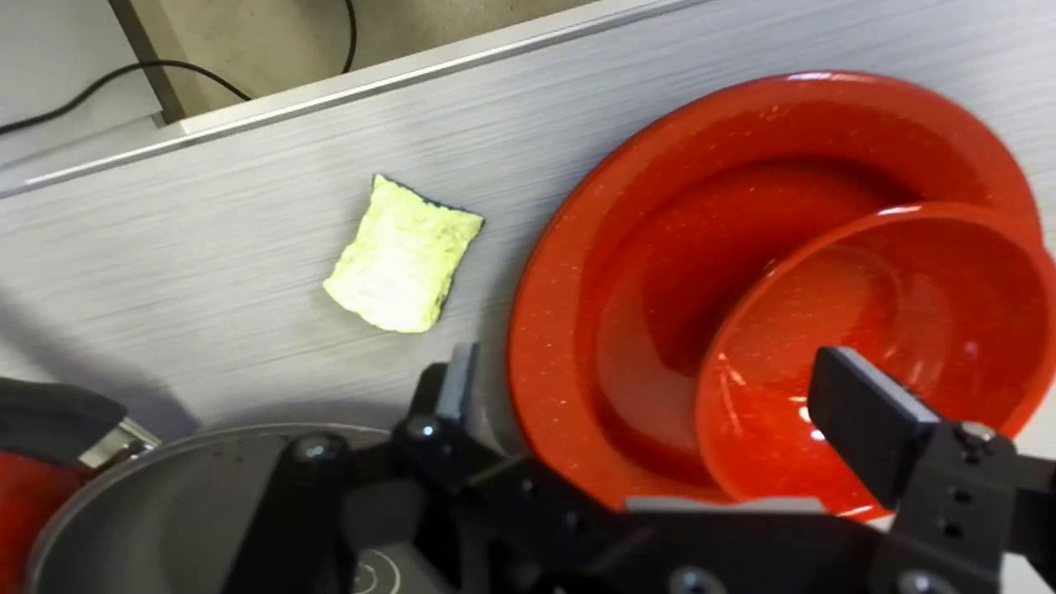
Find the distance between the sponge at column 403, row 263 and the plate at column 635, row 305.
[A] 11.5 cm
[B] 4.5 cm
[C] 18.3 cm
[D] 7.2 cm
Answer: [A]
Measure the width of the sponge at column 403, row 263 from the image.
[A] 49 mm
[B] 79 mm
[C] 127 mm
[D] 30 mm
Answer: [A]
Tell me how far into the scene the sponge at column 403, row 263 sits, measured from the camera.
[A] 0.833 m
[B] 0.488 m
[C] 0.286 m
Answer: [C]
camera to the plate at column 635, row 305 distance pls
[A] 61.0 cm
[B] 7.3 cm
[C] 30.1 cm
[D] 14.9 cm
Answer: [C]
